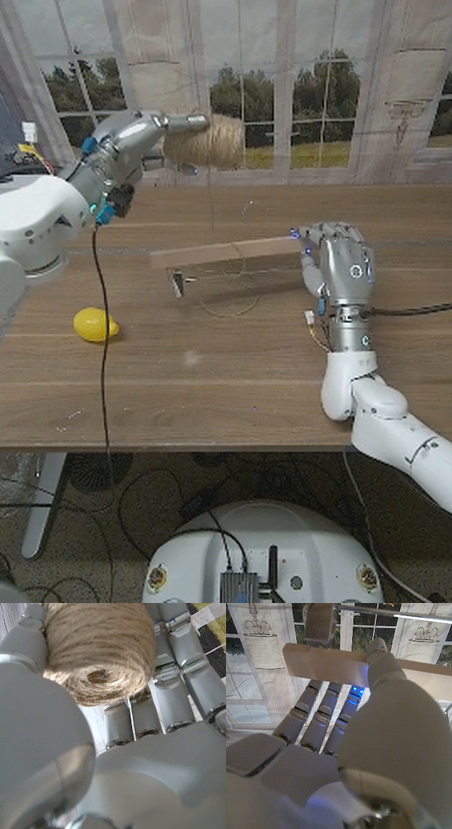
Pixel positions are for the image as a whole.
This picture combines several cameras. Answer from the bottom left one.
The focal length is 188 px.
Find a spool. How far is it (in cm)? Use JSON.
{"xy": [91, 614], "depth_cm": 8.6}
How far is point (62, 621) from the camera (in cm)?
8.9
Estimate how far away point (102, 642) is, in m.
0.084
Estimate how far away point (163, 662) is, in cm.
11.1
